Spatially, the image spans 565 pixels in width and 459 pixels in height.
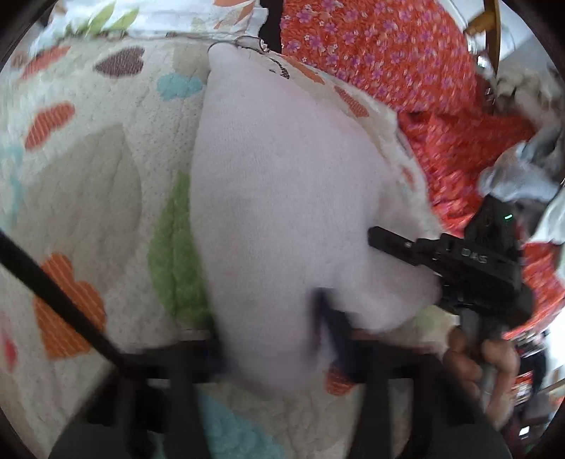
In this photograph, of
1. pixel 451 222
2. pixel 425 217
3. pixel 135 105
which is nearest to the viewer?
pixel 135 105

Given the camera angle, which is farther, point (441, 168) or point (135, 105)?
point (441, 168)

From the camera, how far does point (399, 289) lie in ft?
0.535

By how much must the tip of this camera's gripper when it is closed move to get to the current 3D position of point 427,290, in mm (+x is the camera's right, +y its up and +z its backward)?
(138, -15, -33)

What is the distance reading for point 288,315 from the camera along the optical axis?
4.24 inches

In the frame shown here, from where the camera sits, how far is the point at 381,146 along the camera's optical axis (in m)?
0.340

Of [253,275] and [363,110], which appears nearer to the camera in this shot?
[253,275]

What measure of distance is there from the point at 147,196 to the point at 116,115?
9.4 cm

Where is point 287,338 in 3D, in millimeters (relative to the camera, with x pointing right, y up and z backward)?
(4, -53, -105)

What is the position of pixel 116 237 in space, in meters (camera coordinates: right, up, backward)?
(-0.097, -0.001, -0.102)

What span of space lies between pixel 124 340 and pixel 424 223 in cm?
44.0

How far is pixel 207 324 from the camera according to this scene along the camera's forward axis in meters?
0.110

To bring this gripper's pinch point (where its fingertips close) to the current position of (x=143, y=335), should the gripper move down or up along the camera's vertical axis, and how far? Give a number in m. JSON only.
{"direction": "down", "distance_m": 0.019}

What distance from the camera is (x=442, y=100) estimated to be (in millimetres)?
420

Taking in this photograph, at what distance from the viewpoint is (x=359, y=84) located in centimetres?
44.0

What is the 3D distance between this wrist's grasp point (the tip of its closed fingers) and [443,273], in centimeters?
13.4

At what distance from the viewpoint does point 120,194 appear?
112 mm

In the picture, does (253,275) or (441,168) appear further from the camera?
(441,168)

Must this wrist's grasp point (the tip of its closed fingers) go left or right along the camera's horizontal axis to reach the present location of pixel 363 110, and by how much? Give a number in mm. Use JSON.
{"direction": "right", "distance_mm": 172}

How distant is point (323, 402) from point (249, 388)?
0.059m

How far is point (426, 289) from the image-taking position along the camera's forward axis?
0.164 metres

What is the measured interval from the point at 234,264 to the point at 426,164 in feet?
1.835

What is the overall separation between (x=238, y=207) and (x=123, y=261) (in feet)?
0.246

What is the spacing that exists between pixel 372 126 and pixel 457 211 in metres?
0.321

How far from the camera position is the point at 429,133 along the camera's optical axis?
0.451 m

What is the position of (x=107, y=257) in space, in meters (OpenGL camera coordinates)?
(-0.099, -0.012, -0.095)

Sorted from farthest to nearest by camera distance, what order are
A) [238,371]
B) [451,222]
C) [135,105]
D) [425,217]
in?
[451,222] > [425,217] > [135,105] > [238,371]
